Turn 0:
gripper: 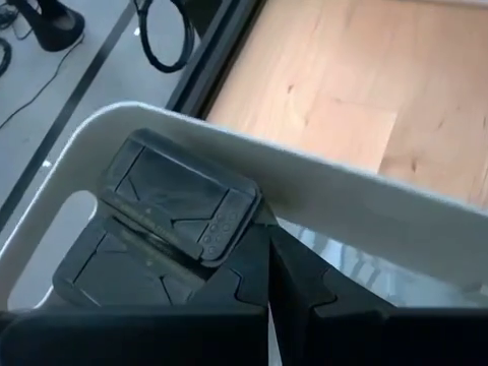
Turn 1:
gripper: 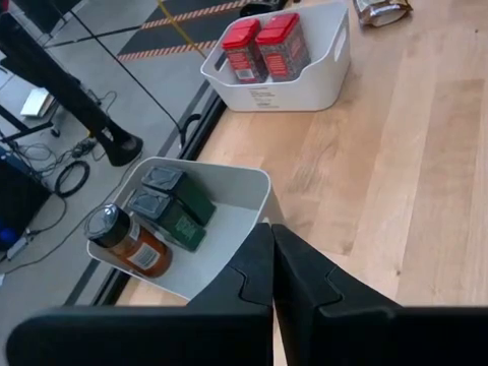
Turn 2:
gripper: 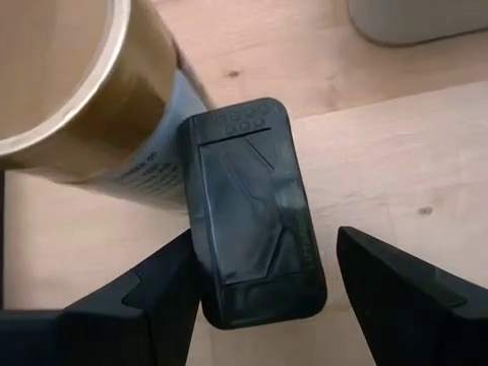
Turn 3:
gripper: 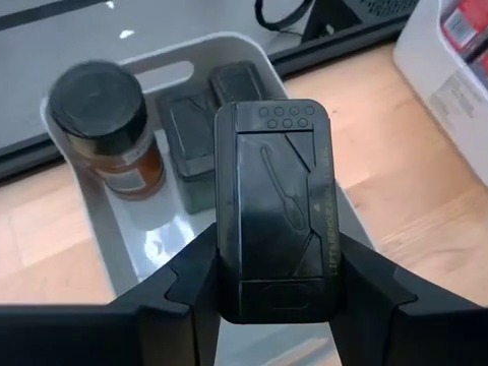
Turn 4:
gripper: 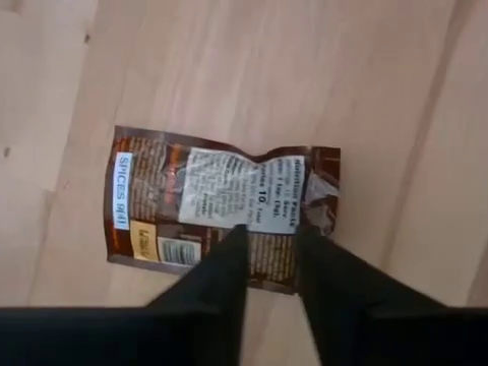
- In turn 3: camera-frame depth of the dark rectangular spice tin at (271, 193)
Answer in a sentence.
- The dark rectangular spice tin at (271, 193) is at a depth of 8.1 cm.
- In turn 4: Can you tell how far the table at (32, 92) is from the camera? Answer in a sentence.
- The z-distance from the camera to the table at (32, 92) is 19.3 cm.
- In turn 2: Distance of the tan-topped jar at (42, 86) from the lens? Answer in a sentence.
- The tan-topped jar at (42, 86) is at a depth of 6.8 cm.
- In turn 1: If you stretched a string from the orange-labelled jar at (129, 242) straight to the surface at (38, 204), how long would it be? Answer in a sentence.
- distance from the orange-labelled jar at (129, 242) to the surface at (38, 204) is roughly 220.9 cm
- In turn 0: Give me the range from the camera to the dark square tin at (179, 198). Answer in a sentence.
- The z-distance from the camera to the dark square tin at (179, 198) is 10.5 cm.
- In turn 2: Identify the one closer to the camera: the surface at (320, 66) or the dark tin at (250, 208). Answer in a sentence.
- Looking at the surface at (320, 66) and the dark tin at (250, 208), what sits nearer the lens is the dark tin at (250, 208).
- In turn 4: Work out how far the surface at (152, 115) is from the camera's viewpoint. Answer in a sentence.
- The range from the camera to the surface at (152, 115) is 18.4 cm.
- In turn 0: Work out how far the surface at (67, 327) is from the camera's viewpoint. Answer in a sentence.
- The distance from the camera to the surface at (67, 327) is 3.4 cm.
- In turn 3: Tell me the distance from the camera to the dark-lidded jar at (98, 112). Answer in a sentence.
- Measured from the camera, the dark-lidded jar at (98, 112) is 15.5 cm away.
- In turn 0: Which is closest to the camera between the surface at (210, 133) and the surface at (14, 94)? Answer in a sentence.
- Of the surface at (210, 133) and the surface at (14, 94), the shallower in depth is the surface at (210, 133).
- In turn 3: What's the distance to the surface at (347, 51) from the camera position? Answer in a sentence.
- The picture puts the surface at (347, 51) at a depth of 30.9 cm.
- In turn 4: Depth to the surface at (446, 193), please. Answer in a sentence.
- The surface at (446, 193) appears at a camera distance of 16.7 cm.
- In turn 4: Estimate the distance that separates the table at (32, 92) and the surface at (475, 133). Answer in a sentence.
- A string stretched from the table at (32, 92) to the surface at (475, 133) would measure 24.4 cm.
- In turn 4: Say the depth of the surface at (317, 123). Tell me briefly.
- The surface at (317, 123) is at a depth of 17.4 cm.
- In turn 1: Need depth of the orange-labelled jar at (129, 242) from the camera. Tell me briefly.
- The depth of the orange-labelled jar at (129, 242) is 34.3 cm.
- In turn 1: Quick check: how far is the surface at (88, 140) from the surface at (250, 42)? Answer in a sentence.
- The surface at (88, 140) and the surface at (250, 42) sit about 223.0 cm from each other.
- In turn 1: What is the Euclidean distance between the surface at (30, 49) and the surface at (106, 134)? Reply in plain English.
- Straight-line distance, the surface at (30, 49) to the surface at (106, 134): 60.2 cm.
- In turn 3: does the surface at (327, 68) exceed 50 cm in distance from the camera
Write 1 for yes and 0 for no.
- 0
